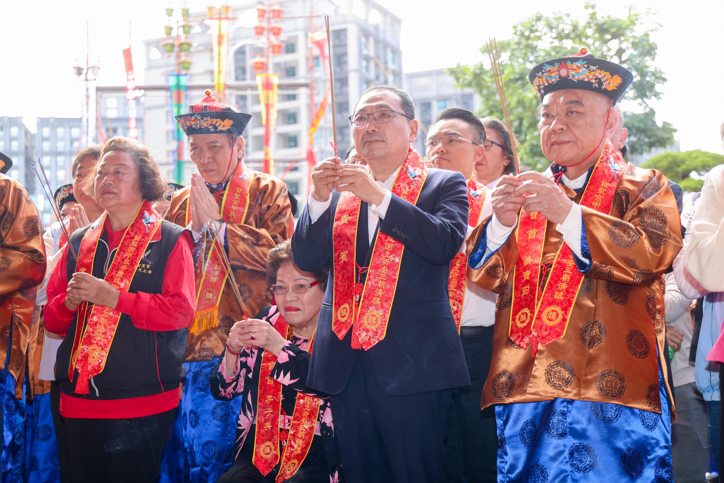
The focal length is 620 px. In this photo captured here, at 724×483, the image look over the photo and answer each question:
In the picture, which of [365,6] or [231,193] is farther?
[365,6]

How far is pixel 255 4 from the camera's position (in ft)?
71.8

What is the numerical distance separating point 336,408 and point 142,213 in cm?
131

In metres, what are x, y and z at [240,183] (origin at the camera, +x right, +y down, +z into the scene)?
(-0.61, -0.29, 3.09)

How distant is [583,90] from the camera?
1.98 metres

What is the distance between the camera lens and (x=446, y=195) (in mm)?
2031

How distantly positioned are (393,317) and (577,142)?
81 cm

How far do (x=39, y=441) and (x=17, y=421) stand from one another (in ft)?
0.80

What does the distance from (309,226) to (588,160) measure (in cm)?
94

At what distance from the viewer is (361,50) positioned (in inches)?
1266

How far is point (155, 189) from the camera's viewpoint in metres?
2.74

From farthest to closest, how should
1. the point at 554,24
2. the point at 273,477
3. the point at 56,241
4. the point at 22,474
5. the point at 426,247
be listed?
the point at 554,24, the point at 56,241, the point at 22,474, the point at 273,477, the point at 426,247

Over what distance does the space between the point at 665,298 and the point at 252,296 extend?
1929 millimetres

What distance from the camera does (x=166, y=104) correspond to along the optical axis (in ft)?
99.1

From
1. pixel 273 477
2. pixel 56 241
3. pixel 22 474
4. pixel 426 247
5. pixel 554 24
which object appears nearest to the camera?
pixel 426 247

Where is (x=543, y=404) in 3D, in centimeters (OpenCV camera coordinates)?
(55, 50, 188)

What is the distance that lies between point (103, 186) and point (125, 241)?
0.26 m

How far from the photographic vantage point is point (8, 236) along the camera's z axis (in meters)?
2.64

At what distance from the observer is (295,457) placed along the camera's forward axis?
2.43 m

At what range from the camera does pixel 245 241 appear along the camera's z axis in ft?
9.69

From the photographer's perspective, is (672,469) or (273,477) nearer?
(672,469)

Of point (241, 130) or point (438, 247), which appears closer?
point (438, 247)

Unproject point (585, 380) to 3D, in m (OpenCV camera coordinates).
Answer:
(0.65, 0.41, 1.80)
